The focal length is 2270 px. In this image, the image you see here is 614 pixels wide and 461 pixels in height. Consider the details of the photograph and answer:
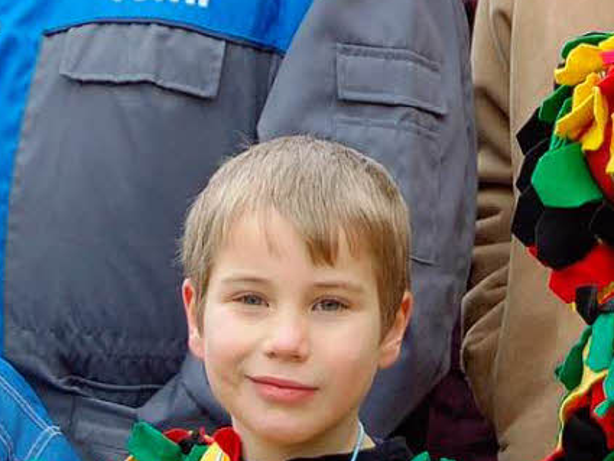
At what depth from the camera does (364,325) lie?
300 cm

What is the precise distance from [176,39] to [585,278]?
93 centimetres

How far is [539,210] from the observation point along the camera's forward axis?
116 inches

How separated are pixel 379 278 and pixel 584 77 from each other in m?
0.38

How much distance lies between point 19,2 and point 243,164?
797 millimetres

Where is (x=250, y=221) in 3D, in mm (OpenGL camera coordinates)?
(-74, 12, -2992)

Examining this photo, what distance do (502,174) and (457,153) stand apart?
17.3 inches

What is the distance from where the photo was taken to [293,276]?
117 inches

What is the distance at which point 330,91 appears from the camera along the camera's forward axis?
3.51 metres

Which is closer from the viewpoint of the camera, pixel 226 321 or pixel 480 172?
pixel 226 321

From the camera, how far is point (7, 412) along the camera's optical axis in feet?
11.1

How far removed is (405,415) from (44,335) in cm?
58

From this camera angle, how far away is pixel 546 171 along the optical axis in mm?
2913

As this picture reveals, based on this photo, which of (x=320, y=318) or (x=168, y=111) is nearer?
(x=320, y=318)

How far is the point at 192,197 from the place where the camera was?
3578mm

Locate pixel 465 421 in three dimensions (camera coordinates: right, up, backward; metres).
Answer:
(0.29, -0.35, -4.18)

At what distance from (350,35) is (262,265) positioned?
679 millimetres

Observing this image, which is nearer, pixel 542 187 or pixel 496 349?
pixel 542 187

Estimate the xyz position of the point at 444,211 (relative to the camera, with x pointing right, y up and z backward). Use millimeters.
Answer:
(216, 29, -3562)

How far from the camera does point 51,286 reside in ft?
11.8

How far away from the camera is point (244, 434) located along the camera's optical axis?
3010 mm
